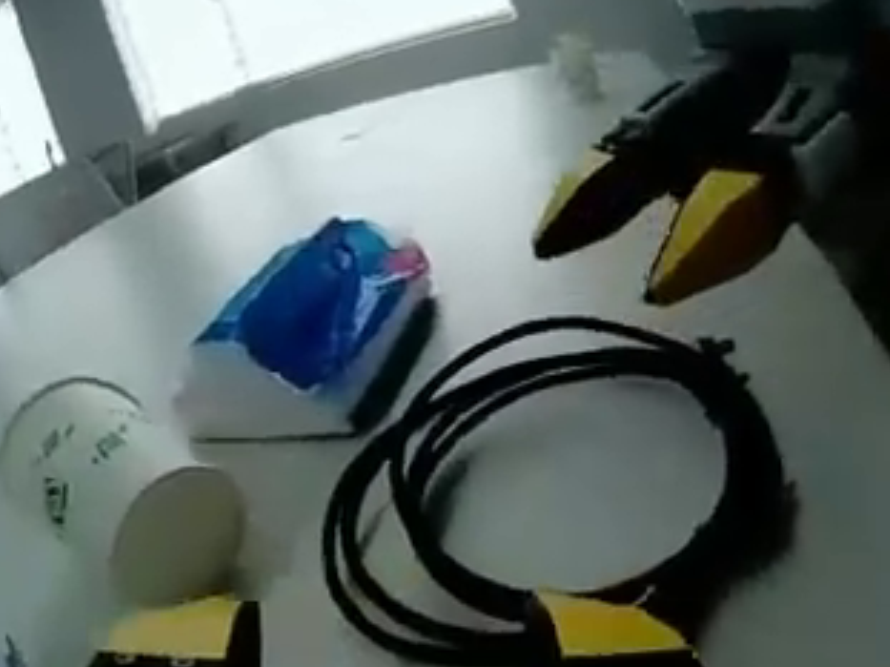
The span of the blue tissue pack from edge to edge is 8.5 cm.
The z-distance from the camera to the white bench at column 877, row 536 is 12.6 cm.
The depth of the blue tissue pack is 28.9 cm.
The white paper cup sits 16.7 cm from the camera.
